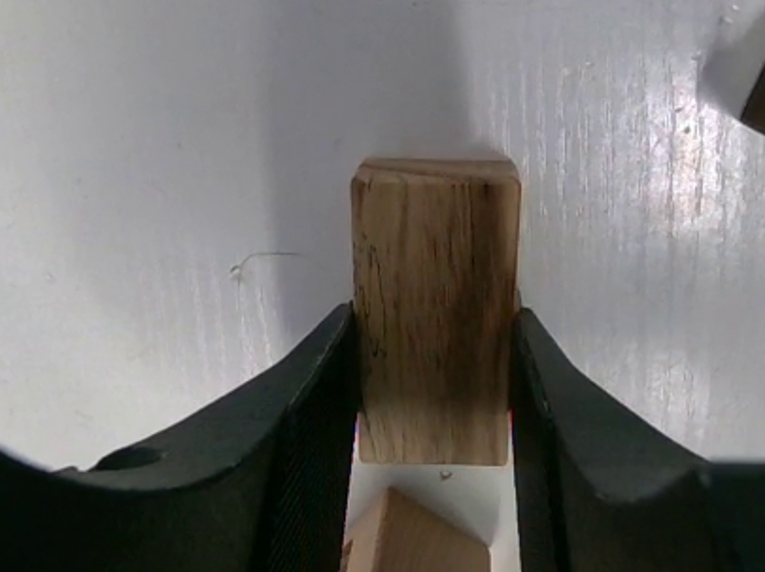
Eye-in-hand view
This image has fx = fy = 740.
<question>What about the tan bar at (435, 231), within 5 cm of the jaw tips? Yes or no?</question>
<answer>yes</answer>
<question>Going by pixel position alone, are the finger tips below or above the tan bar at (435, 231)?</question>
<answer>below</answer>
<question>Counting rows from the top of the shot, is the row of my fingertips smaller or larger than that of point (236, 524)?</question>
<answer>smaller</answer>
